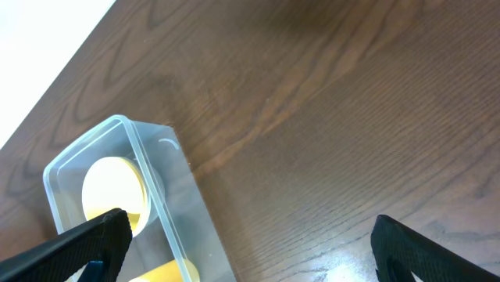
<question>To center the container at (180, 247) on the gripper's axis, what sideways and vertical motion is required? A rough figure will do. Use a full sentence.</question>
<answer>To line the gripper up with the container, it should move 8 centimeters left and 15 centimeters down.</answer>
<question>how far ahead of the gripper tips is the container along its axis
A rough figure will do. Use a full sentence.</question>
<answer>In the gripper's forward direction, the gap from the tips to the container measures 13 centimeters.</answer>
